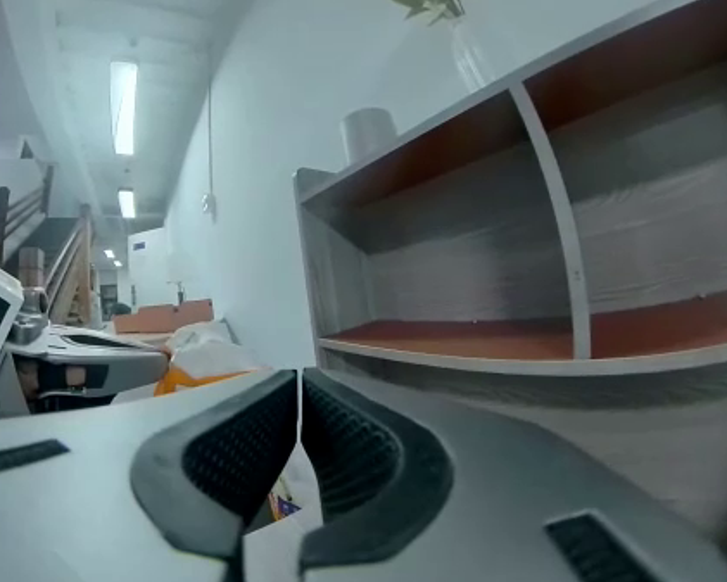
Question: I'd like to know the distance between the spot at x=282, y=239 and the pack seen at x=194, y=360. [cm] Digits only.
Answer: 55.2

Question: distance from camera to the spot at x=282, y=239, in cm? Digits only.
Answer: 68.5

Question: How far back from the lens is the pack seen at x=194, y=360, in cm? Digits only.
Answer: 17.9

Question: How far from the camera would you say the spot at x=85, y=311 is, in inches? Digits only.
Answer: 80.9

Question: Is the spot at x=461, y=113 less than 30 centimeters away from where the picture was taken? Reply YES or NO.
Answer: YES.

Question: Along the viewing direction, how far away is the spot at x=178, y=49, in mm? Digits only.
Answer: 1016

